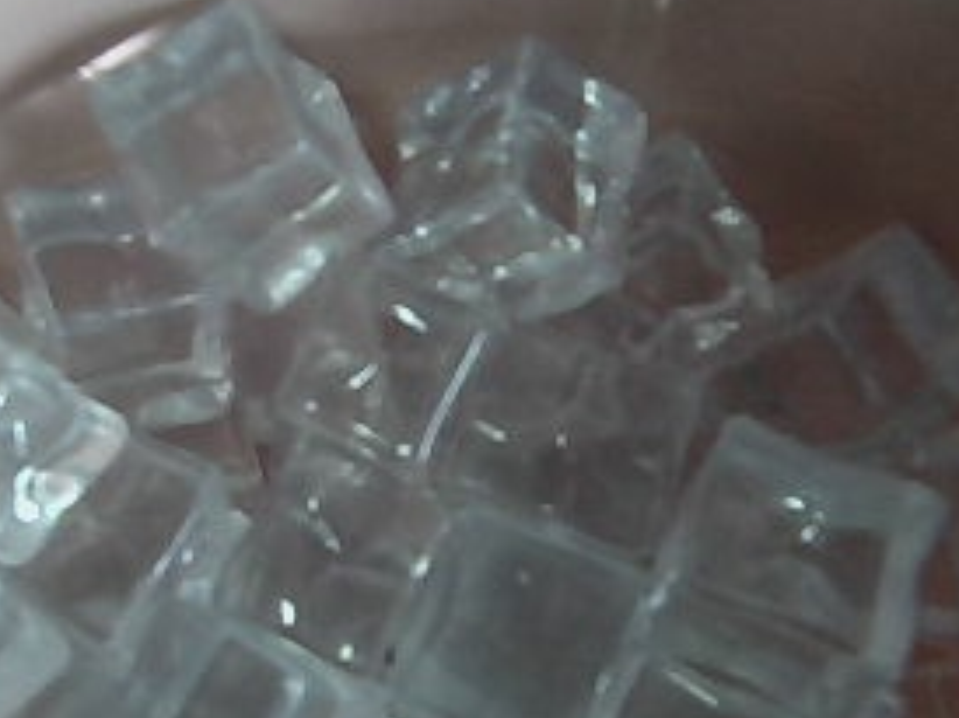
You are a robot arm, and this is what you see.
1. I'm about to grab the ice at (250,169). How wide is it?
roughly 0.025 meters
